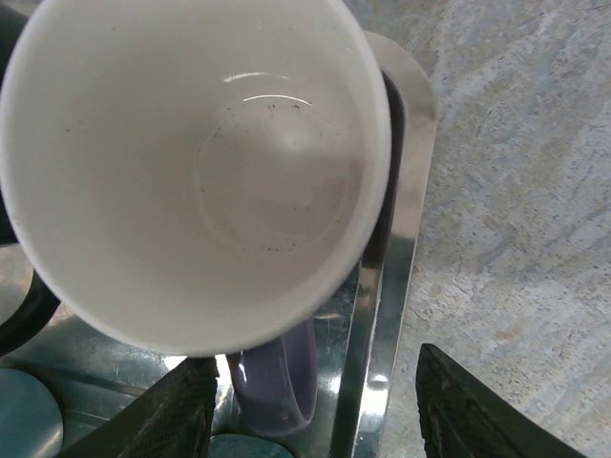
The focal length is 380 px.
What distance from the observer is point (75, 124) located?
9.4cm

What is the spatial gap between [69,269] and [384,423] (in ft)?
0.45

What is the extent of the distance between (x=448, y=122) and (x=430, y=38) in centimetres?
3.4

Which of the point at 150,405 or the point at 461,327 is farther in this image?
the point at 461,327

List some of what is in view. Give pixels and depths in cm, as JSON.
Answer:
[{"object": "lilac handle", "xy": [277, 381], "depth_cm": 9.0}, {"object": "mug", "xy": [191, 162], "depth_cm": 13.6}]

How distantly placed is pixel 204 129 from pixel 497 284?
13.0 cm

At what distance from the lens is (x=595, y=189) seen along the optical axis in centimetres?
14.3

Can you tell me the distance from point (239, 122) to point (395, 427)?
0.471 ft

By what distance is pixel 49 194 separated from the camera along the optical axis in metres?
0.09

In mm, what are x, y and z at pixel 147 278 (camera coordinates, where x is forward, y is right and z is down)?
(97, -42, 13)

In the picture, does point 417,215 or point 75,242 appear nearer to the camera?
point 75,242

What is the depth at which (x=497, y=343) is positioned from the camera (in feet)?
0.50

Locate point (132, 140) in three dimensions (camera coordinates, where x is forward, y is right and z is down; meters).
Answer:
(0.112, -0.053, -0.027)

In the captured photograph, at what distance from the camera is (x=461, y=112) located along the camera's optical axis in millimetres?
148

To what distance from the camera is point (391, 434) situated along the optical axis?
0.16 metres

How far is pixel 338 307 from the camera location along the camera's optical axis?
161mm

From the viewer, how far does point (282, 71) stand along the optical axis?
4.68 inches
